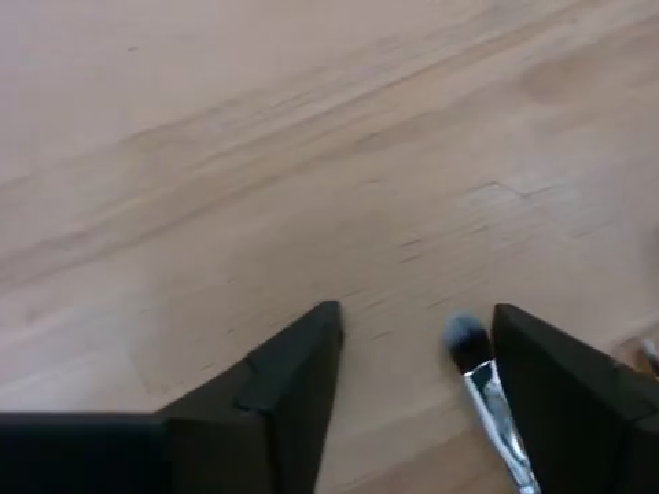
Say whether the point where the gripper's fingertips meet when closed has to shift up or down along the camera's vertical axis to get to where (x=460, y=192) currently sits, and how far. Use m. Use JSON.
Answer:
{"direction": "up", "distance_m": 0.032}

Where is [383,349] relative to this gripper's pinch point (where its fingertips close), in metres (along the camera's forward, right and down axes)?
(-0.007, -0.008, 0.003)

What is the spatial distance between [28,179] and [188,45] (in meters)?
0.04

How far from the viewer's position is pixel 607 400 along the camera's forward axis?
0.188 ft

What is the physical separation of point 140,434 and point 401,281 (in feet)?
0.23

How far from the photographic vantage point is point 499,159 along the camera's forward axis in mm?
94

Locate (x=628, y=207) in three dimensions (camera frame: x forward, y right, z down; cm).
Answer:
(9.4, 6.7, -0.9)

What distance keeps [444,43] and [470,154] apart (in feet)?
0.08

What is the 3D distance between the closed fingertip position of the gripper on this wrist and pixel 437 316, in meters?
0.01

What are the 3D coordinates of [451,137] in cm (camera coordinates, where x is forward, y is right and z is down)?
(9.4, 2.6, -2.4)

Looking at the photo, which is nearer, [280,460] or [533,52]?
[280,460]

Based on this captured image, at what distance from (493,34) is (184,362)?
0.10 metres

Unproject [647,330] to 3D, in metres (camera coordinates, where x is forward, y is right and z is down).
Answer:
(0.097, 0.075, 0.020)

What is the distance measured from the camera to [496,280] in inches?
3.84

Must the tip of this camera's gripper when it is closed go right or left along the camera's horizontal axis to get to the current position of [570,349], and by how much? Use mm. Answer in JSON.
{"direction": "right", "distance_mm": 22}

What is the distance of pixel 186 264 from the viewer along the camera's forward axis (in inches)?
3.93

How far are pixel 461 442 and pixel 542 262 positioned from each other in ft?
0.15

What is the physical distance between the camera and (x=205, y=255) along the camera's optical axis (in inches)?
3.91

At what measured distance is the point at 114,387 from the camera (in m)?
0.10

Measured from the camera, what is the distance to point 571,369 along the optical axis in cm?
6.7

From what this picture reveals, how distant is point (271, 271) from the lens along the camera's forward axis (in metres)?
0.10

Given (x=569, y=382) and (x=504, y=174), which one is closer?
(x=569, y=382)

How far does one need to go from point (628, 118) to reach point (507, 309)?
0.163 ft

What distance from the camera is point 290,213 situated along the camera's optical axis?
9.7cm

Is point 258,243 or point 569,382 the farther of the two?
point 258,243
